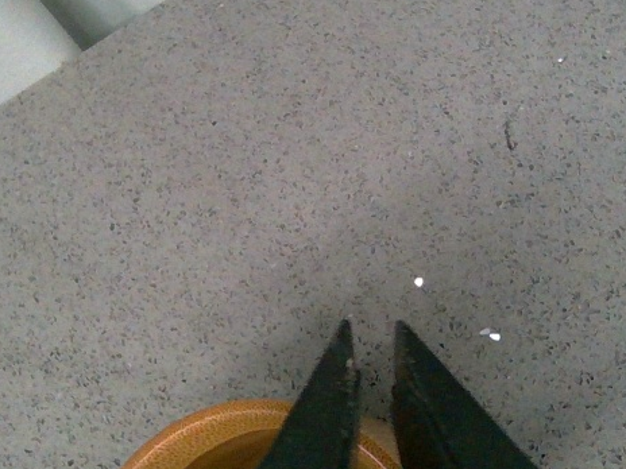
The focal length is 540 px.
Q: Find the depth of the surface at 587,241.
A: 0.234 meters
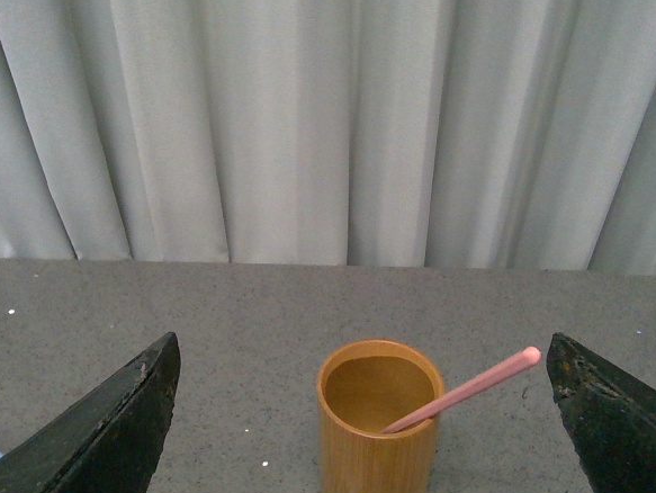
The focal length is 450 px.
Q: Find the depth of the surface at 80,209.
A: 0.585 meters
